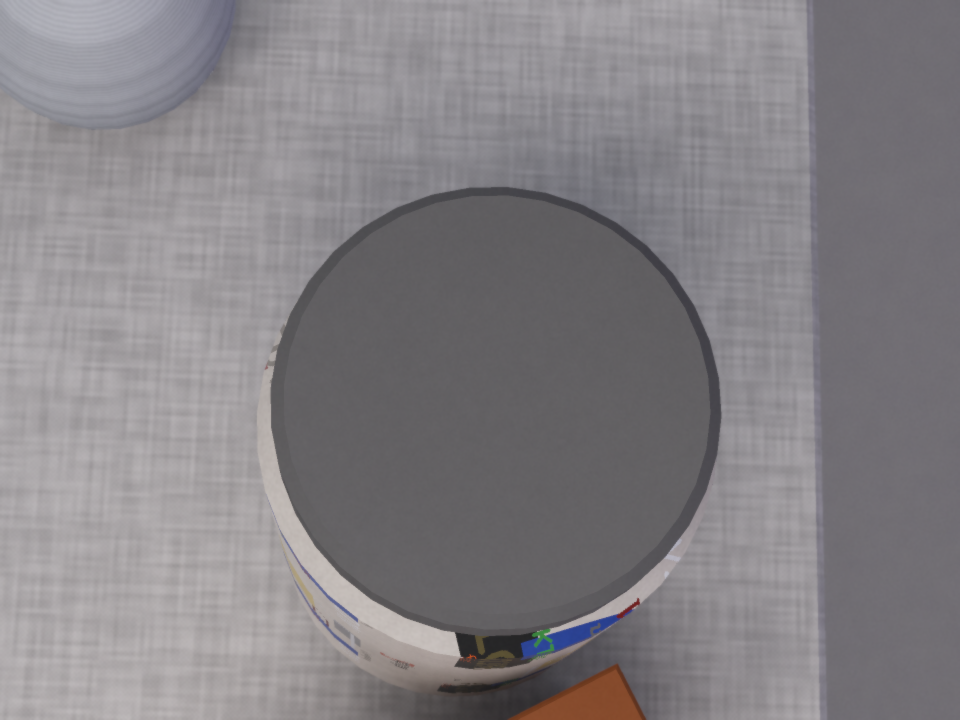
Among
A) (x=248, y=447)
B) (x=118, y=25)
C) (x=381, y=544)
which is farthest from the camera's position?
(x=248, y=447)

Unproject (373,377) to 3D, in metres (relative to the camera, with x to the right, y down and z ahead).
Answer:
(-0.015, 0.003, 0.278)

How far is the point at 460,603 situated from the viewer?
0.891 ft

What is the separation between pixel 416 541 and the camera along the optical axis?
27.3 cm

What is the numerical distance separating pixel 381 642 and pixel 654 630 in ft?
0.361

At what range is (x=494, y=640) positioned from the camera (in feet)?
0.945

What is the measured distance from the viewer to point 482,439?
0.277m

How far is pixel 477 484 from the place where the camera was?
0.276m

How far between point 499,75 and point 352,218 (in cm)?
4.7

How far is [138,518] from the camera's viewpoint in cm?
40.2

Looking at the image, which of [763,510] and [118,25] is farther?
[763,510]

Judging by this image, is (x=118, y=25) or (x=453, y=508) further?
(x=118, y=25)

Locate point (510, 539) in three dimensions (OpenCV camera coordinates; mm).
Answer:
(4, 26, 274)

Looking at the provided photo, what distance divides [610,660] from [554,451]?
0.442 ft

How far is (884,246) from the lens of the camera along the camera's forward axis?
1.406 metres

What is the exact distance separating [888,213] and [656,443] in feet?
3.846

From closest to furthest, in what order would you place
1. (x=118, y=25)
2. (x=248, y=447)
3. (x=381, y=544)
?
(x=381, y=544) → (x=118, y=25) → (x=248, y=447)

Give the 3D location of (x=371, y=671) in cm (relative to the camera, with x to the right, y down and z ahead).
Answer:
(-2.2, 6.3, 38.4)

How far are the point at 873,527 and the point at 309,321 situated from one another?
1.127 m

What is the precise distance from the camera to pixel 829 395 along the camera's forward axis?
1.377 m

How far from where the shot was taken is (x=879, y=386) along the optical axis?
1381 mm

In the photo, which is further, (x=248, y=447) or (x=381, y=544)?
(x=248, y=447)

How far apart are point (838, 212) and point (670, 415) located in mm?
1160
